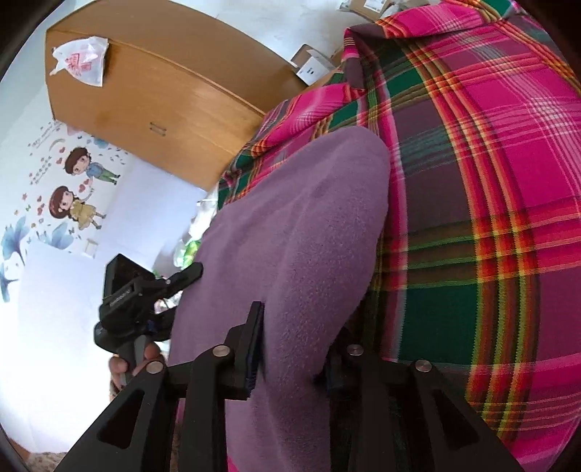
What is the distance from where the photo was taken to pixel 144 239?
115.4 centimetres

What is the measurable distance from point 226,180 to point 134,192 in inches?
44.76

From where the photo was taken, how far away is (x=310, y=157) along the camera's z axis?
14.7 centimetres

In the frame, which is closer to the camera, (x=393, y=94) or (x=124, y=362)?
(x=393, y=94)

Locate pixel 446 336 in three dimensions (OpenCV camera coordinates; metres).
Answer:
(0.066, 0.037, 0.072)

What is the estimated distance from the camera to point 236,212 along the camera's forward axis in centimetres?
21.0

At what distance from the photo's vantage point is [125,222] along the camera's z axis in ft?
3.542

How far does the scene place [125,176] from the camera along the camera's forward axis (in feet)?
3.545

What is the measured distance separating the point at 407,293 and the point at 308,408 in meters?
0.069

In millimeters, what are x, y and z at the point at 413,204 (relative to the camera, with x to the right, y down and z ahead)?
(68, -25, 109)

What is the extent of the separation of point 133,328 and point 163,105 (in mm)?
975

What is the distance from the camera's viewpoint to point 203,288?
19.0cm

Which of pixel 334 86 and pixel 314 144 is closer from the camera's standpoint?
pixel 314 144

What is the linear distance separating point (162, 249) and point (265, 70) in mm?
1161

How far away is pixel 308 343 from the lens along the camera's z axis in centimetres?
8.2

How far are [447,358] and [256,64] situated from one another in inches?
47.06

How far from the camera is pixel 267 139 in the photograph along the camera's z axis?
29.8 cm

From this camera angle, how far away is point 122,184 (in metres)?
1.072

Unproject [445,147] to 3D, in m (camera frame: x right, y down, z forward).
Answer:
(0.091, -0.060, 0.098)

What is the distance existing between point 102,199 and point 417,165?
1.512m

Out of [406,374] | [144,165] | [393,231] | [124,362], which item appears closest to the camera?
[406,374]

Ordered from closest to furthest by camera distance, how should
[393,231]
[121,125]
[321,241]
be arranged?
[321,241] → [393,231] → [121,125]

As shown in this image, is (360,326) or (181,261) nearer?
(360,326)
